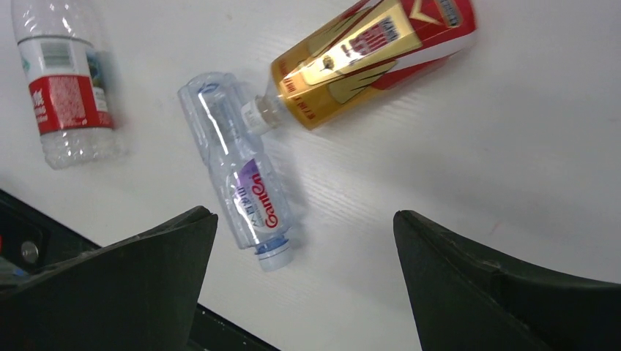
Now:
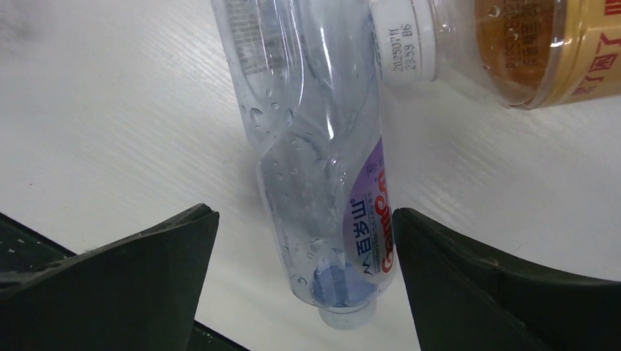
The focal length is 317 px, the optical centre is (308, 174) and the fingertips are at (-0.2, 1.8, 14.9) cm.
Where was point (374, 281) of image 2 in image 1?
[263, 231]
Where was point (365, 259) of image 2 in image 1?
[252, 218]
